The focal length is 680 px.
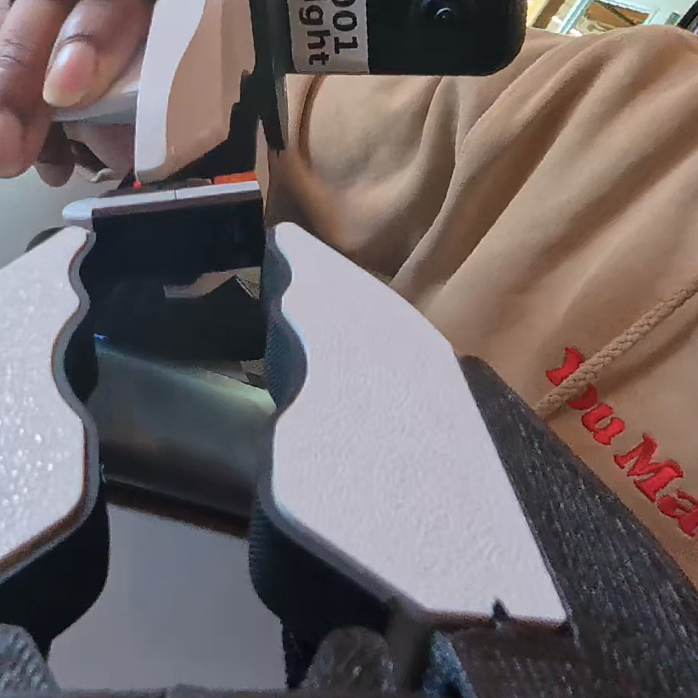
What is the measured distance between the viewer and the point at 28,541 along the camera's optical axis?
2.56 inches

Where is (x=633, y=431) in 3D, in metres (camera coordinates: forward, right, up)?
(0.327, 0.110, -0.031)

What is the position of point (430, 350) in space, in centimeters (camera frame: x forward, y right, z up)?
(10.2, 1.0, 0.1)

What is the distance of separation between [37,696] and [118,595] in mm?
231

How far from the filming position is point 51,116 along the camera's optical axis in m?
0.151

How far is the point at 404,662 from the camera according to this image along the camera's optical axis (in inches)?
2.79

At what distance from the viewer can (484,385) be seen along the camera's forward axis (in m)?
0.098

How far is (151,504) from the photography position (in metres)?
0.312

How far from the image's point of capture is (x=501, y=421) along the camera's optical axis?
0.092 m

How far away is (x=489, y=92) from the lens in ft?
1.317

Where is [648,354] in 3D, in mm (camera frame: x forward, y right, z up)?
(337, 121, 1)

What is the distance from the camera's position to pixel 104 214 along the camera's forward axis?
4.62 inches

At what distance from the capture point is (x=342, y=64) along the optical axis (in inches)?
9.97
